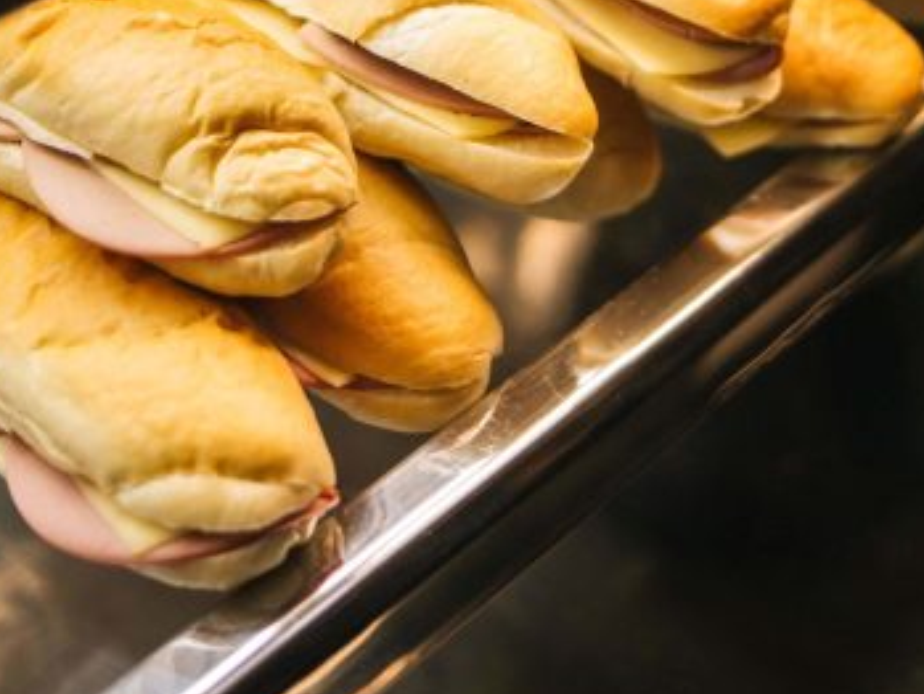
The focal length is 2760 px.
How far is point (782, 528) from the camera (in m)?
1.171
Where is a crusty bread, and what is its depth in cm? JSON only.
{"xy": [197, 271], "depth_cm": 86.4}
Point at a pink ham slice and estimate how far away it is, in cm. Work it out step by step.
Location: (93, 528)
Edges: (14, 501), (334, 504)
Size in pixels = sqrt((334 - 14)^2 + (504 - 501)^2) = 320 px
Actual size ≈ 10.0 cm
Depth = focal length * actual size / size in pixels = 2760 * 10.0 / 320 = 86.2 cm
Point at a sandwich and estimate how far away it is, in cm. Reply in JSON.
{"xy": [141, 131], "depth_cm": 84.7}
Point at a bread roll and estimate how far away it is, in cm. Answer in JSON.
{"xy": [403, 30], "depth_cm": 94.7}
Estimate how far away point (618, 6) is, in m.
1.029
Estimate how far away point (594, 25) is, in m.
1.037
